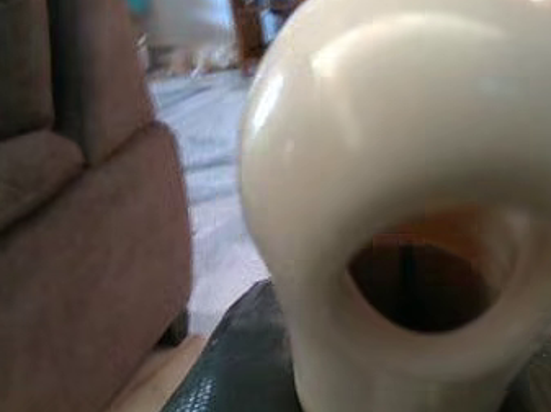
- What depth does the camera see the surface at x=474, y=110 at? (in centimeters)
- around 6.0cm
- Camera-to-surface at x=54, y=293 range? (in centimeters)
- around 93.4cm
- Tell me how far into the scene the surface at x=72, y=162 sits, measured from the camera. (in centimeters)
- around 97.5cm
- I'm trying to tell which is farther from the camera, the surface at x=41, y=353 or the surface at x=344, y=174.
- the surface at x=41, y=353
